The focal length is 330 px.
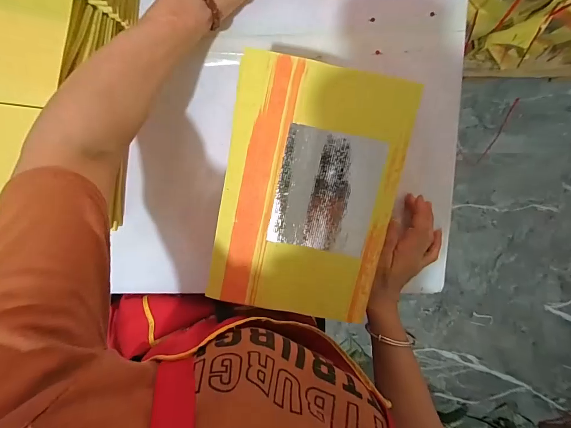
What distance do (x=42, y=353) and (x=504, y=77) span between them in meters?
1.46

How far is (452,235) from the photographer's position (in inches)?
53.66

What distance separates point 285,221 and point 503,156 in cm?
131.7

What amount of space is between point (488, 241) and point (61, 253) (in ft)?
4.95

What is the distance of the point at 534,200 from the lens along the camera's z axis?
1.35 m

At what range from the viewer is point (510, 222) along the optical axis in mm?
1355

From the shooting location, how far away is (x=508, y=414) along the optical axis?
1.58 metres

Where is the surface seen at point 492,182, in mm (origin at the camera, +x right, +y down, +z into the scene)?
(815, -125, 1324)

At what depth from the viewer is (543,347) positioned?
1.47m

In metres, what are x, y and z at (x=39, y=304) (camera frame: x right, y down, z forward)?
(-0.131, 0.048, 0.173)

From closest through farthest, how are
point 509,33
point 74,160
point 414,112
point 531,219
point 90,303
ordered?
point 90,303 → point 74,160 → point 414,112 → point 509,33 → point 531,219

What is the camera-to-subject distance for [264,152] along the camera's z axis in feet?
0.96

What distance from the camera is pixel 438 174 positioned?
1.356 feet

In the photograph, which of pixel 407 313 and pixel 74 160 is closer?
pixel 74 160

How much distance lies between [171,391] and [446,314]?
4.774 ft

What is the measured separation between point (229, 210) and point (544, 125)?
4.821 feet

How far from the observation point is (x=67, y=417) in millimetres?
148

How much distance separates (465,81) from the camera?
1215 millimetres

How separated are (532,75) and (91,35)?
1.39m

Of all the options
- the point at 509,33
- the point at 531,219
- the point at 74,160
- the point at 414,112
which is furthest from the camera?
the point at 531,219

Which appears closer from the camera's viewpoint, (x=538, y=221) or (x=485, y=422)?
(x=538, y=221)

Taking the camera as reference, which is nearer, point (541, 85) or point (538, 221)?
point (541, 85)

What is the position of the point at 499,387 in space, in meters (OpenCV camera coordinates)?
(0.999, 0.810, 1.585)
